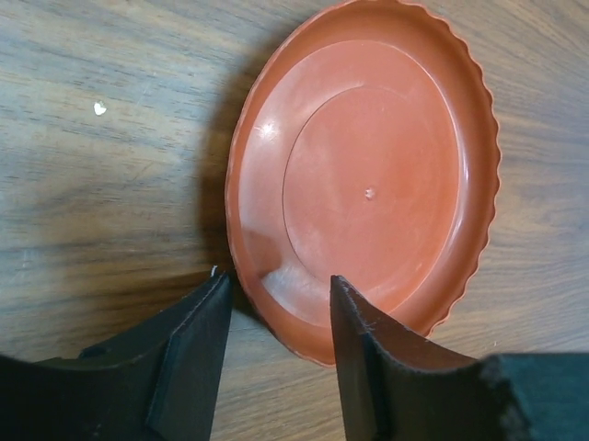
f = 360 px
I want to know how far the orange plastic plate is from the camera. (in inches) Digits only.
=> 7.0
